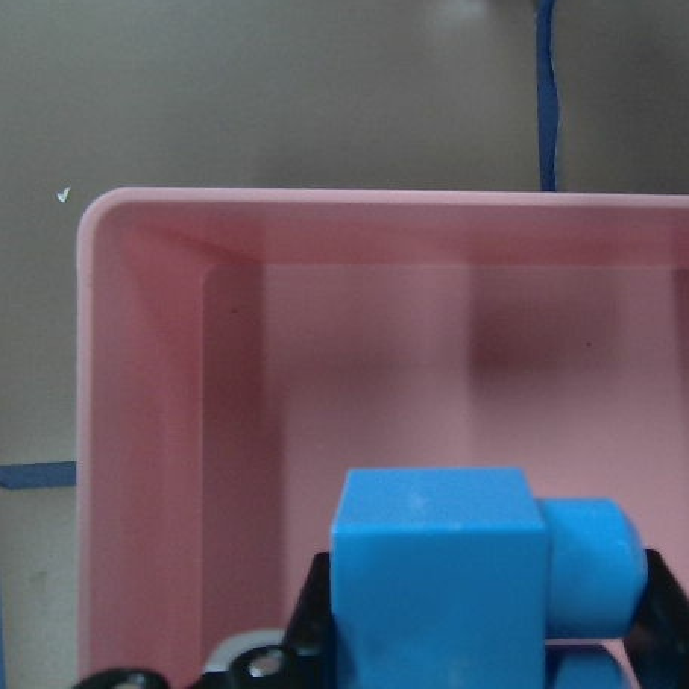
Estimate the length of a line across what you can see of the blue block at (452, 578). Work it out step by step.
True span ≈ 3.7 cm
Edge pixels: (331, 578), (545, 578)
Apparent span = 545 - 331 = 214 px
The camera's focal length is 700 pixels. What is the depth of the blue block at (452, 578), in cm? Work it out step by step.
Depth = focal length × true span / apparent span = 700 × 3.7 / 214 = 12.1 cm
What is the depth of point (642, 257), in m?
0.296
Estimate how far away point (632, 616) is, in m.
0.130
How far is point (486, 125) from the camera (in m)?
0.313
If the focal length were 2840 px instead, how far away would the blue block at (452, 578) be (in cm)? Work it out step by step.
Depth = focal length × true span / apparent span = 2840 × 3.7 / 214 = 49.1 cm
